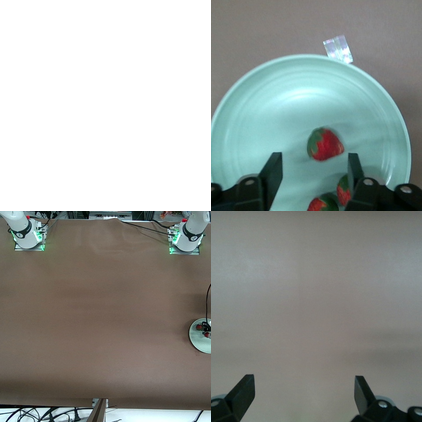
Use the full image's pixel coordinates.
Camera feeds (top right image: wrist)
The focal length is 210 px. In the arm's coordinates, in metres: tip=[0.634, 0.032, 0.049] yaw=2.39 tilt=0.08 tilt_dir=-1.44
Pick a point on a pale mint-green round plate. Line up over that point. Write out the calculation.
Pale mint-green round plate: at (251, 109)
Where the gripper would land: (319, 148)
Offset right in the picture ~ -0.072 m
Offset up in the picture ~ 0.035 m
Picture right, in the arm's axes = (cos(yaw), sin(yaw)) = (cos(2.39), sin(2.39)) = (-0.731, 0.683)
Picture up, in the arm's axes = (-sin(yaw), cos(yaw)) = (-0.683, -0.731)
Move = offset right * picture right + offset up * picture up = -0.072 * (-0.731, 0.683) + 0.035 * (-0.683, -0.731) = (0.029, -0.075) m
New position = tip + move = (0.634, 0.032) + (0.029, -0.075) = (0.663, -0.043) m
Length of the move = sqrt(0.029**2 + (-0.075)**2) = 0.080 m
Already lined up (within 0.02 m)? 0.080 >= 0.02, so no
